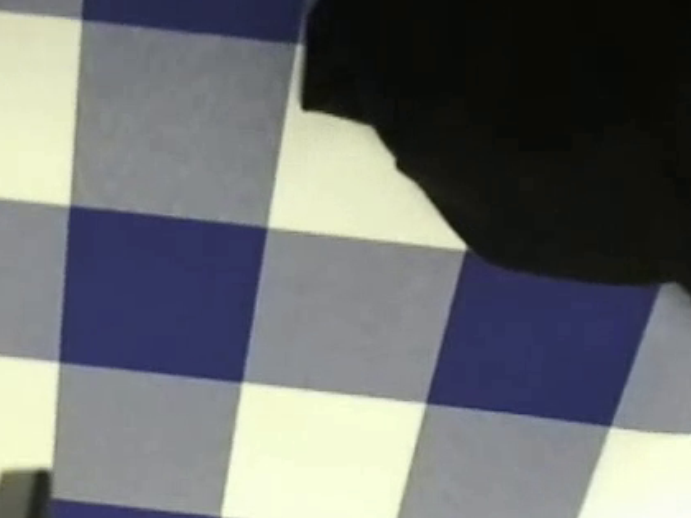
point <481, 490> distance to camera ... 304 mm
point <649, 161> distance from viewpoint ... 238 mm
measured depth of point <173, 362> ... 278 mm
